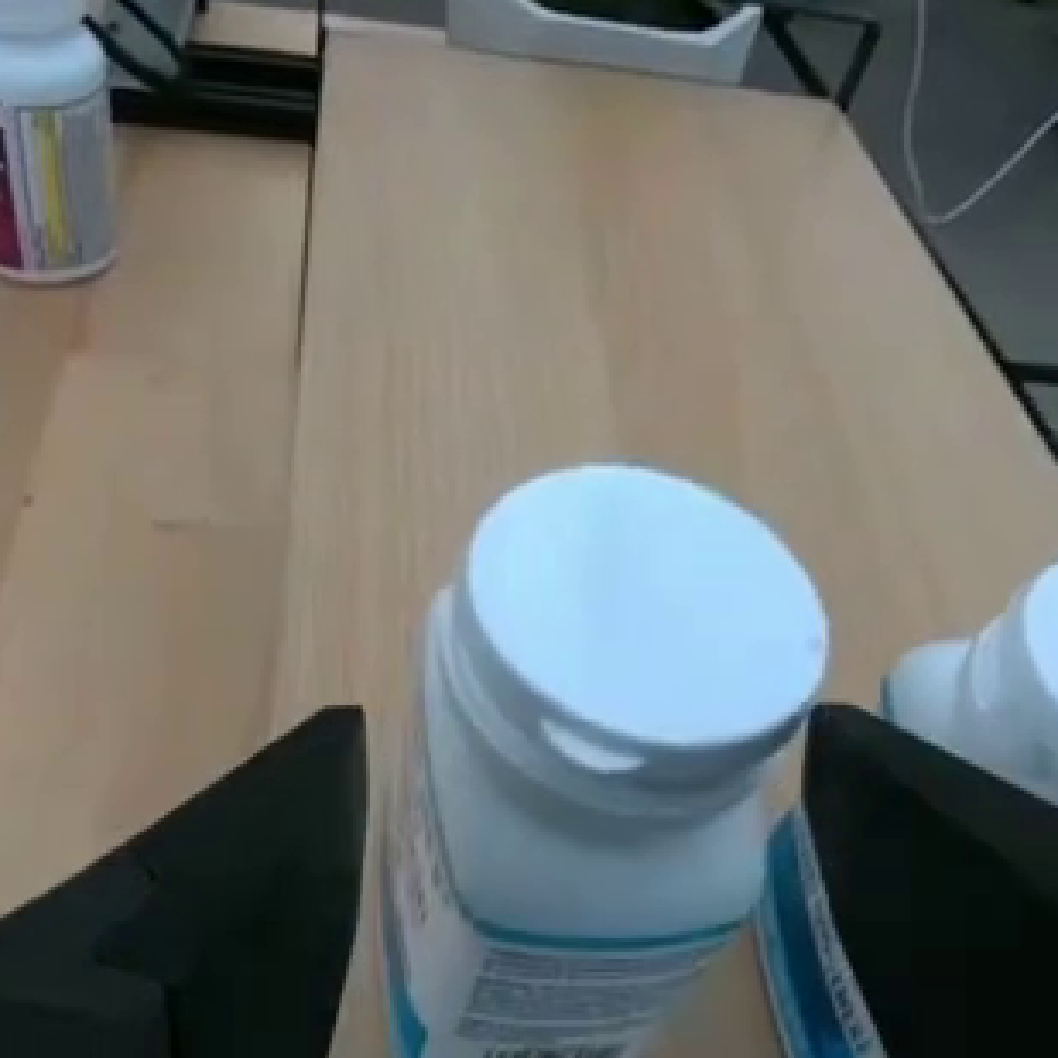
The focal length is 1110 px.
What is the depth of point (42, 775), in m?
0.340
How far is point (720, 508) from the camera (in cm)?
11.9
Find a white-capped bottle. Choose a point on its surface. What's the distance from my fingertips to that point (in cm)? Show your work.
Where the fingertips would meet: pixel (583, 749), depth ≈ 10.9 cm
White-capped bottle: pixel (614, 789), depth ≈ 10.1 cm
Ahead = object depth - fingertip depth = 10.1 - 10.9 = -0.8 cm
Right of the fingertips ≈ 0.2 cm
Down from the fingertips ≈ 0.2 cm
Straight-line distance = √(ahead² + right² + down²) = √((-0.8)² + 0.2² + 0.2²) = 0.8 cm
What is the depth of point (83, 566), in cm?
39.9
